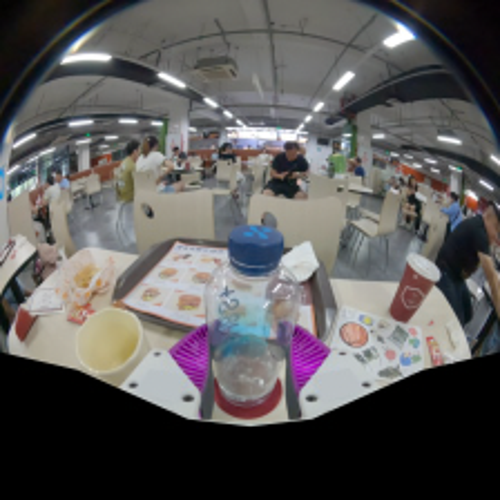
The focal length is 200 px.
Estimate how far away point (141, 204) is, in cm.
67.1
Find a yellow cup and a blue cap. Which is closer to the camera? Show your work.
Yellow cup: at (112, 342), depth ≈ 18.1 cm
Blue cap: at (253, 251), depth ≈ 8.6 cm
Compare the depths: 8.6 < 18.1
Closer to the camera: blue cap
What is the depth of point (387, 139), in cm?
502.4
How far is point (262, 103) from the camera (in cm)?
555.5
